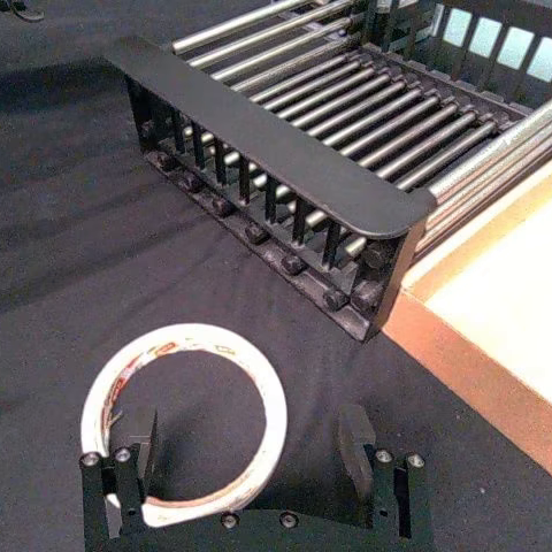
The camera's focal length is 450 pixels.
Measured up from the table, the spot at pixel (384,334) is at 0.0 inches.
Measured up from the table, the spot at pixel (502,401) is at 0.7 inches.
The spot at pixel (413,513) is 2.5 inches above the table.
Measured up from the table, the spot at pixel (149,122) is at 1.1 inches.
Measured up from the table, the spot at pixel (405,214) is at 3.4 inches.
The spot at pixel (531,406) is 1.1 inches above the table.
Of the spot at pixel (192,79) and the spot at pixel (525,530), the spot at pixel (525,530) is lower.
